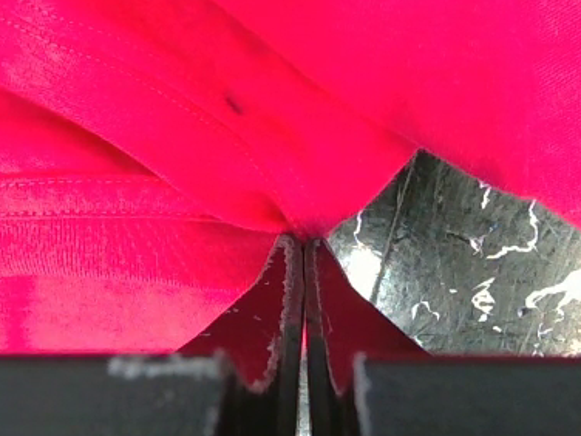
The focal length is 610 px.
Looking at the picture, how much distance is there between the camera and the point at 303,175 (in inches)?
5.37

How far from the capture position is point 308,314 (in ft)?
0.326

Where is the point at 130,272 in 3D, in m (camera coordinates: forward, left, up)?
(0.149, 0.039, -0.013)

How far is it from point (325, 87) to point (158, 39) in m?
0.038

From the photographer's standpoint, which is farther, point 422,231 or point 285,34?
point 422,231

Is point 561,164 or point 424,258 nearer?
point 561,164

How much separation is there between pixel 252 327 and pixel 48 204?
7.8 cm

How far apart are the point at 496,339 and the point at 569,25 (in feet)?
0.311

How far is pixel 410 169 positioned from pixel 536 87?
1.79 inches

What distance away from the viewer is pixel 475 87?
12.5 centimetres

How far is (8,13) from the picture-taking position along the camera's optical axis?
0.416 feet

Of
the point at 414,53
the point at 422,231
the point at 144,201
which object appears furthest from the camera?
the point at 422,231

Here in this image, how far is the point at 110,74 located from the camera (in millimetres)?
131

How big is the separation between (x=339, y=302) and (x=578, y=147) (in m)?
0.068

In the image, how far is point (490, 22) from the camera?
11.9 cm

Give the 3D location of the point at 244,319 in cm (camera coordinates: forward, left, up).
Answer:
(9.5, 0.7, -1.5)

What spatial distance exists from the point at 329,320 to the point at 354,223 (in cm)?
7.9

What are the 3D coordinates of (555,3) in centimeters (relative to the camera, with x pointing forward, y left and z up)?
(11.8, -5.4, 4.3)

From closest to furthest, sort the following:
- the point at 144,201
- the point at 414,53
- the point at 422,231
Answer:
the point at 414,53, the point at 144,201, the point at 422,231

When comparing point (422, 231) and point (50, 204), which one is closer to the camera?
point (50, 204)

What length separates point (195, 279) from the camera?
0.486 ft

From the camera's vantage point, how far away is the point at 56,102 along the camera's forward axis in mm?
134

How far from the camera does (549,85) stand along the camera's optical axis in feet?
0.406
